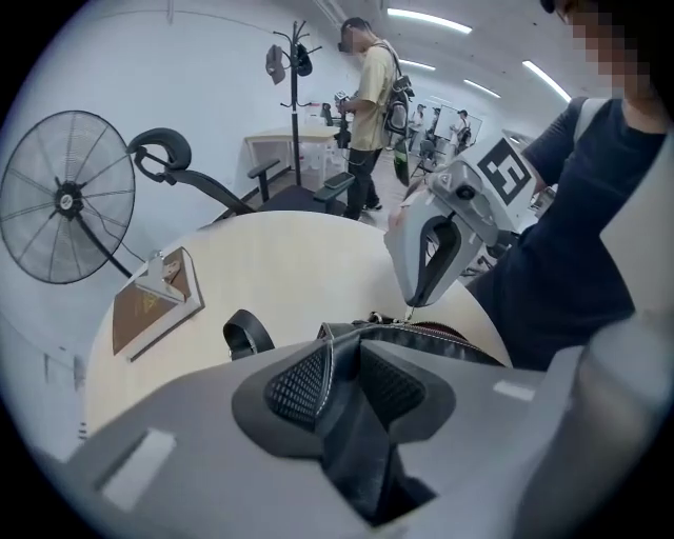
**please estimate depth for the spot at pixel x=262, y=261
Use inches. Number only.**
12.5

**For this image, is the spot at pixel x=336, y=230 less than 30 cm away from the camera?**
No

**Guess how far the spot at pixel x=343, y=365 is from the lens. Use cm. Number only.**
10.2

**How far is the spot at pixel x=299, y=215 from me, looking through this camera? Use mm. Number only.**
423

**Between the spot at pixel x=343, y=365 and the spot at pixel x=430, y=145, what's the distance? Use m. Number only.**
3.193

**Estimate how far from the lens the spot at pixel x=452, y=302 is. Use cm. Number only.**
29.0

